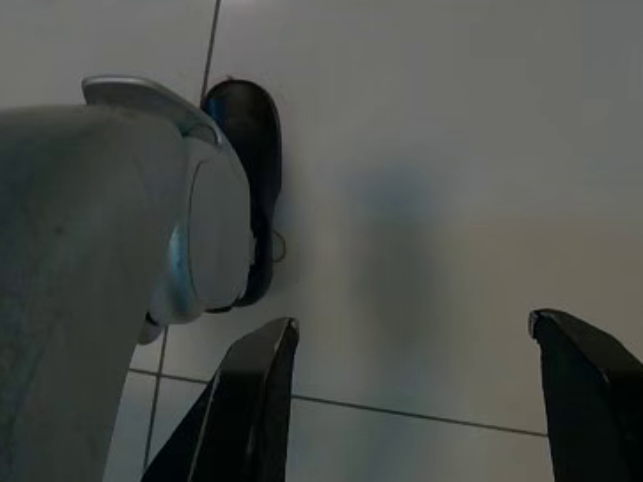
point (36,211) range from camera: 143mm.
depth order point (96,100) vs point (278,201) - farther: Point (278,201).
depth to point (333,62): 588mm.
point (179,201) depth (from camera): 254mm.
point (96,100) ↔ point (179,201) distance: 53mm.
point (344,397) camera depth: 647mm.
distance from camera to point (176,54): 585mm.
